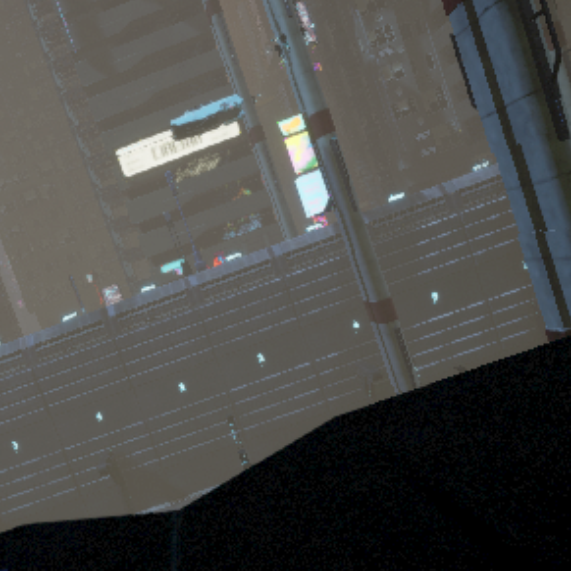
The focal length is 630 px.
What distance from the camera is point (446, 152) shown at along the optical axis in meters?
57.5

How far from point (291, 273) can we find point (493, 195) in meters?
14.0

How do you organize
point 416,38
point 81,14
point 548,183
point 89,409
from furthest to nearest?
point 416,38, point 81,14, point 89,409, point 548,183

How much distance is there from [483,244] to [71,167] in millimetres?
51645

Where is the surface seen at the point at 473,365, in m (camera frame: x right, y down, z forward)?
(12.10, 5.59, 45.07)

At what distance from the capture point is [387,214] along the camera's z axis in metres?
44.2

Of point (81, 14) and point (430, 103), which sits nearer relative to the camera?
point (81, 14)

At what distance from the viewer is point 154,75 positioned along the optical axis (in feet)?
171

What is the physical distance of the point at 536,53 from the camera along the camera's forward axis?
14515 mm

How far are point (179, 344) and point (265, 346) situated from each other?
581cm

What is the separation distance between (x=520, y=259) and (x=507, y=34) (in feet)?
107

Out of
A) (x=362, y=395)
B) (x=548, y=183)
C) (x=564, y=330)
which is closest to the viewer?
(x=548, y=183)

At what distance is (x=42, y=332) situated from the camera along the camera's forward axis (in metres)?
40.7

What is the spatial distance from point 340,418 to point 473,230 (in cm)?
4452

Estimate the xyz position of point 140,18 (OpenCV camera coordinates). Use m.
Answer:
(-12.20, -21.82, 52.09)

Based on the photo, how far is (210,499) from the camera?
57.9 inches

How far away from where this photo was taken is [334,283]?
43.2m

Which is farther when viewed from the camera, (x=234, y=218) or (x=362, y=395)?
(x=234, y=218)

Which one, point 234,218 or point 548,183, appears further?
point 234,218

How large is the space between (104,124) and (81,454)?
92.5ft

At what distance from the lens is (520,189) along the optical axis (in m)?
16.2

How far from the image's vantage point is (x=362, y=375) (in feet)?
139

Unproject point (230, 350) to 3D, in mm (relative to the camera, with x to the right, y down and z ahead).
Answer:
(-3847, 4430, 42037)
